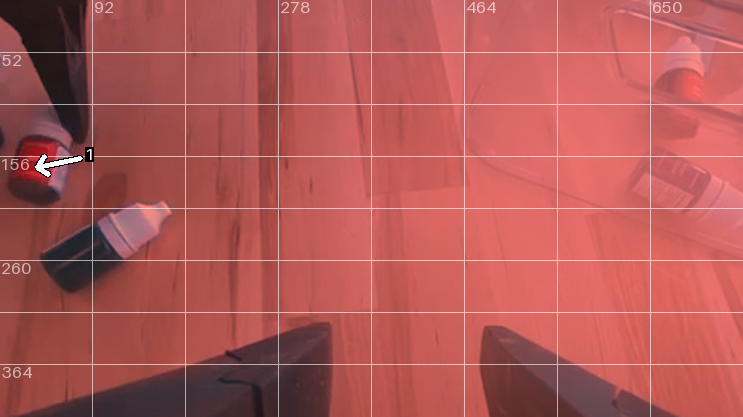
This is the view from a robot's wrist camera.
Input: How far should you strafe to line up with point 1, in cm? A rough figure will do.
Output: The left/right displacement of point 1 relative to the tool tip is 14 centimeters to the left.
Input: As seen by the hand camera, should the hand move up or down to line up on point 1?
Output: For the jaws to point directly at point 1, the camera frame direction is up.
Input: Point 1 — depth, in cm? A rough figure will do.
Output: From the look of it, point 1 is 21 centimeters from the camera.
